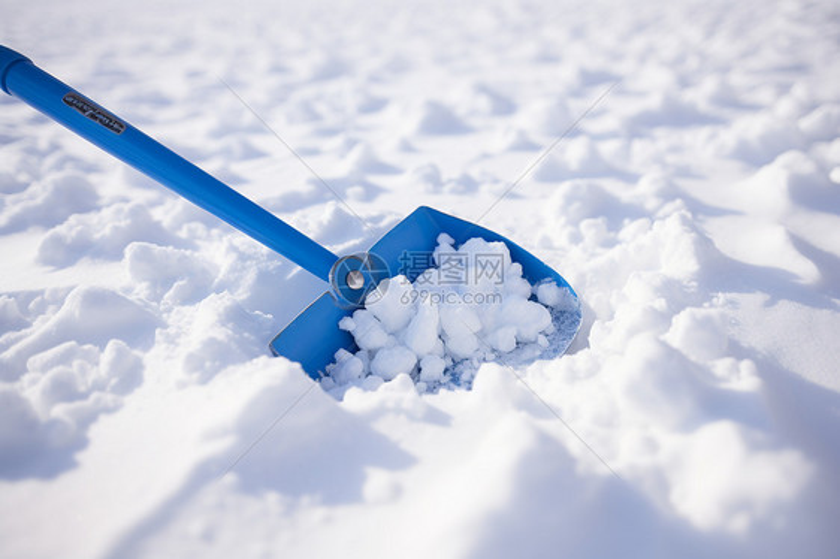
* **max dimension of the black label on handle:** 6 centimetres
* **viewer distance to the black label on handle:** 52 centimetres
